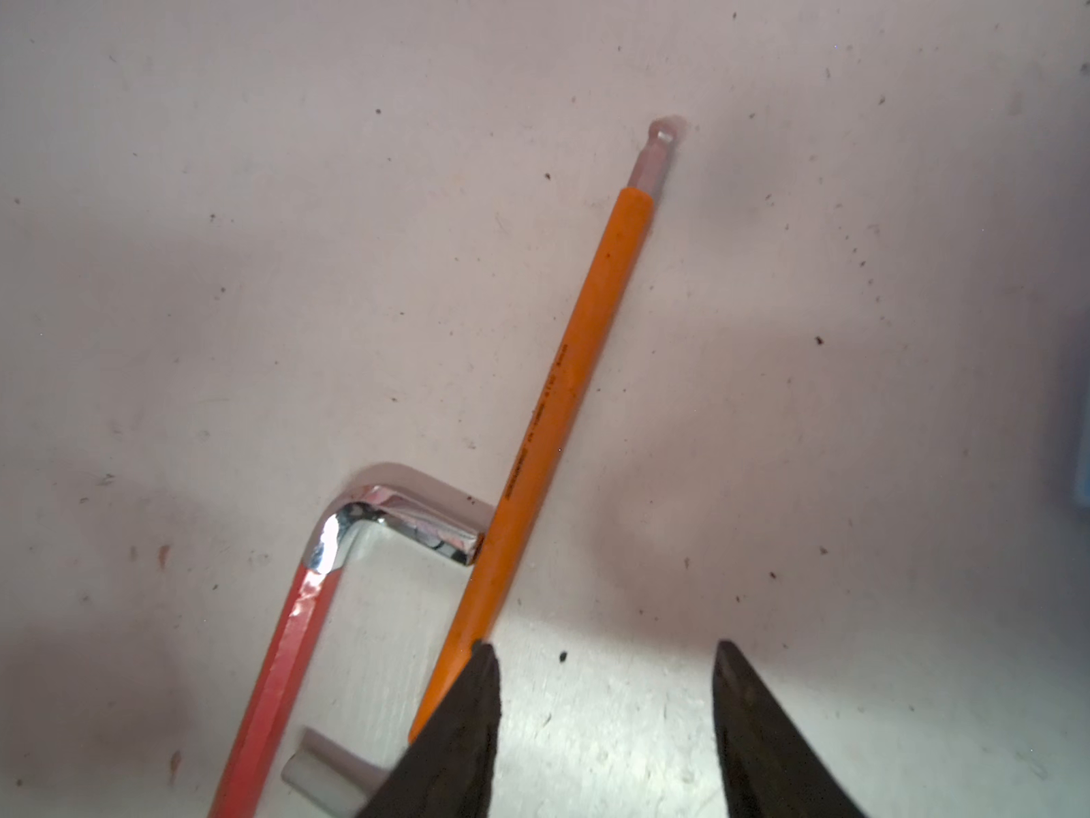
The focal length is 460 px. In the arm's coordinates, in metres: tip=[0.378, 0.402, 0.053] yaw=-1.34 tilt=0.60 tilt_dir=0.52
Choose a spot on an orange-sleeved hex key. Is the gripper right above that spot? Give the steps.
Orange-sleeved hex key: at (630, 219)
Going straight down, the gripper lands at: (616, 611)
Error right in the picture ≈ 0.007 m
Error up in the picture ≈ 0.102 m
Picture right, in the arm's axes = (cos(yaw), sin(yaw)) = (cos(-1.34), sin(-1.34)) = (0.229, -0.973)
Picture up, in the arm's axes = (-sin(yaw), cos(yaw)) = (0.973, 0.229)
Move = error right · picture right + error up · picture up = 0.007 · (0.229, -0.973) + 0.102 · (0.973, 0.229) = (0.101, 0.017) m
New position = tip + move = (0.378, 0.402) + (0.101, 0.017) = (0.479, 0.419) m
Distance to move = √(0.101² + 0.017²) = 0.102 m
Lined up (within 0.02 m)? 0.102 ≥ 0.02, so no
